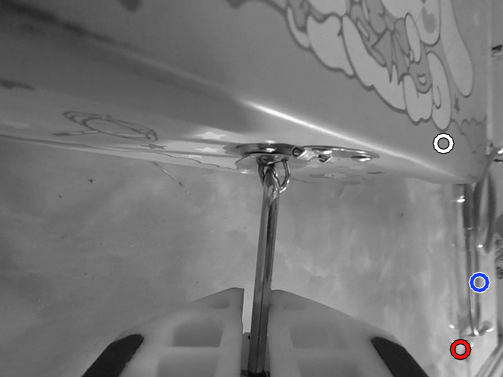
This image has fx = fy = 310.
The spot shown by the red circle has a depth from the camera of 0.338 m.
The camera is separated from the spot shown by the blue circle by 0.380 m.
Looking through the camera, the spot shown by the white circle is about 0.086 m away.
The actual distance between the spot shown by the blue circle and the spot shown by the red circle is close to 0.091 m.
